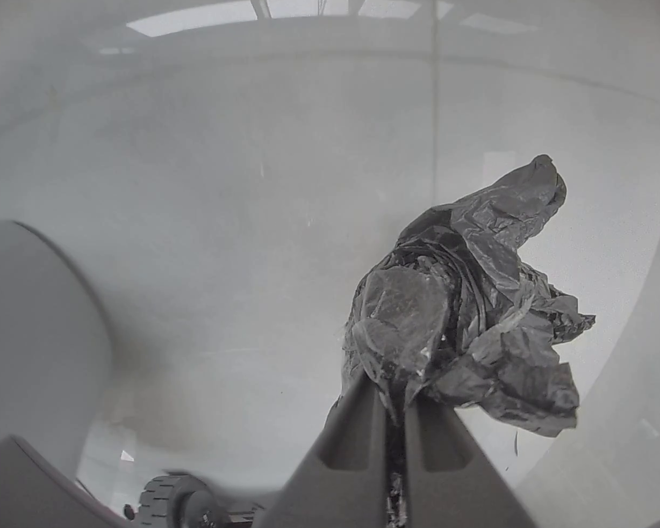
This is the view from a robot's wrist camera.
Relative to the camera, the point at (x=282, y=180) sits at a depth of 17.9cm.
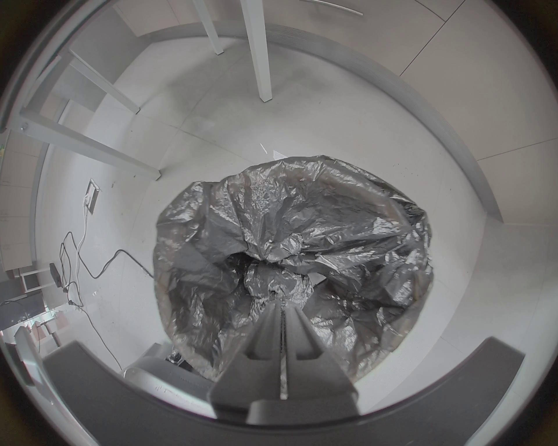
Relative to the camera, the point at (x=222, y=149) sits at a depth of 34.3cm.
